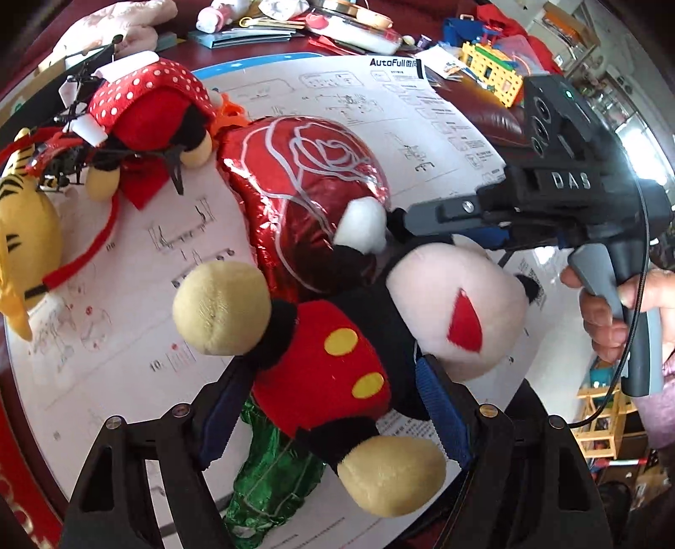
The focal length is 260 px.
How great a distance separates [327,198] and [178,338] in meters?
0.131

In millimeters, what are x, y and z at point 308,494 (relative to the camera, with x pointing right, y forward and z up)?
(-18, 130, -135)

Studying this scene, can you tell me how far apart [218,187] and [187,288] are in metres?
0.148

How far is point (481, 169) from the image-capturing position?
32.2 centimetres

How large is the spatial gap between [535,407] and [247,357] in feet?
1.010

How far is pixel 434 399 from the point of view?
8.9 centimetres

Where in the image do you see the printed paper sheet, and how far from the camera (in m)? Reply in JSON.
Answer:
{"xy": [379, 105], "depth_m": 0.303}

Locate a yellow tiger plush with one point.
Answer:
(25, 240)

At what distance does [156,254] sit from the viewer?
6.35 inches

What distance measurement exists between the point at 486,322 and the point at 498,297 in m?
0.013

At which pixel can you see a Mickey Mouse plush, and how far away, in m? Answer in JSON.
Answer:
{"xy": [329, 359], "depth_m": 0.102}

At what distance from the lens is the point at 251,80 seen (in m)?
0.257

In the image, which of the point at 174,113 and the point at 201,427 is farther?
the point at 174,113

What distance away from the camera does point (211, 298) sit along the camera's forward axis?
0.266 feet

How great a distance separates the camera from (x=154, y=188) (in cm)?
17.2

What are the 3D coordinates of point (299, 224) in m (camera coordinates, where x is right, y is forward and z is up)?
(-0.020, 0.138, 0.034)

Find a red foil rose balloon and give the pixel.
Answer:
(304,186)

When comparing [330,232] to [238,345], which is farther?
[330,232]

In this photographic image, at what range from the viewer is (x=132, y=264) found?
0.153 m

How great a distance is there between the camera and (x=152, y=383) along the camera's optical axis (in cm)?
13.3

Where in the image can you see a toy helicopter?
[58, 148]

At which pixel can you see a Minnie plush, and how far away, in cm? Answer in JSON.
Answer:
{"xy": [155, 101], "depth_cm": 10.3}

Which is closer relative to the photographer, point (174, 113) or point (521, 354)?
point (174, 113)
